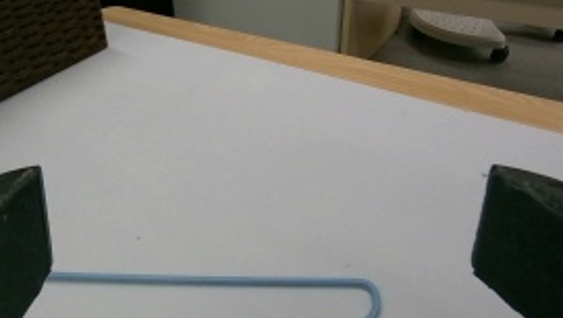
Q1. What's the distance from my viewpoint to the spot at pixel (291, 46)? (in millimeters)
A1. 577

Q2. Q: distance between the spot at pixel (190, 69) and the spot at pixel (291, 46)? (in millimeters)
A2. 147

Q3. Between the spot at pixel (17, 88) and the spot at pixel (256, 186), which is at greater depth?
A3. spot at pixel (17, 88)

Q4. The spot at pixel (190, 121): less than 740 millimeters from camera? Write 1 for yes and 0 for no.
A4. 1

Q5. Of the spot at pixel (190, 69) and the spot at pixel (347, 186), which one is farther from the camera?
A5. spot at pixel (190, 69)

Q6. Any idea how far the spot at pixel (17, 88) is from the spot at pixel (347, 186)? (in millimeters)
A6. 360

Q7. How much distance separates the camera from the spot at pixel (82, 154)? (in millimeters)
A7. 371

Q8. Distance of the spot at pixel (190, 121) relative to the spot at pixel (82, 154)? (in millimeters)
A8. 102

